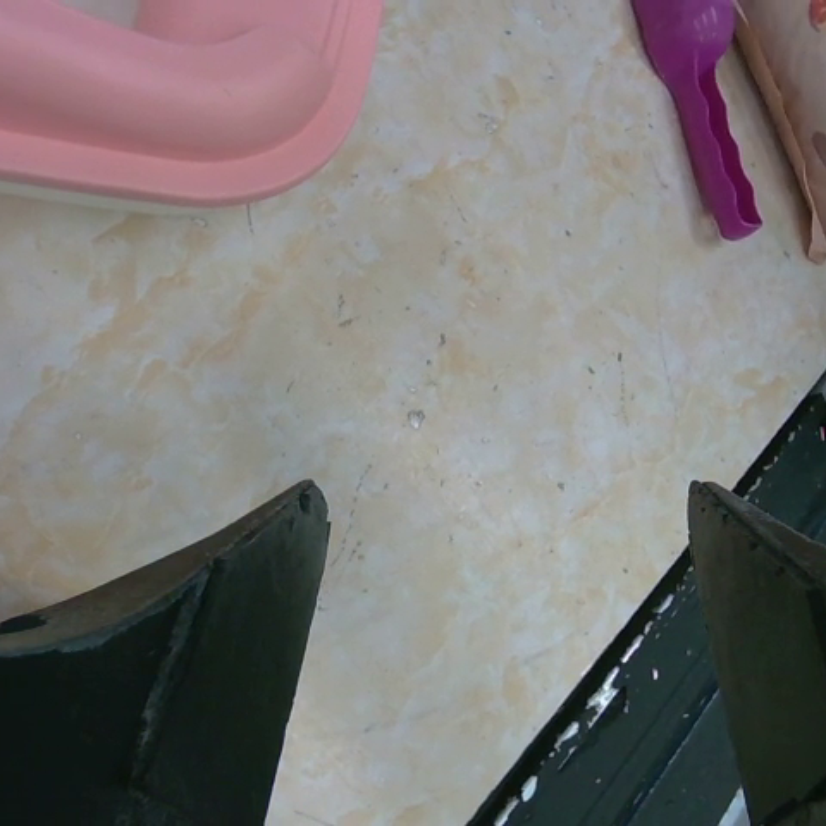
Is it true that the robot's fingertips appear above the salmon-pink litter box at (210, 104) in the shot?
No.
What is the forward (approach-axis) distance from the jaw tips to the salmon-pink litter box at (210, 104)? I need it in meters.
Approx. 0.120 meters.
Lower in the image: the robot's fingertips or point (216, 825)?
In the image, point (216, 825) appears lower than the robot's fingertips.
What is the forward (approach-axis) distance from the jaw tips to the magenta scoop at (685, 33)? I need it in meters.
Approx. 0.376 meters.
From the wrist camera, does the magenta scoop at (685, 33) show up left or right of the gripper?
The answer is right.
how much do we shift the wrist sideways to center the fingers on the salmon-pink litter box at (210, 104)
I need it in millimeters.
That's 91 millimeters left.
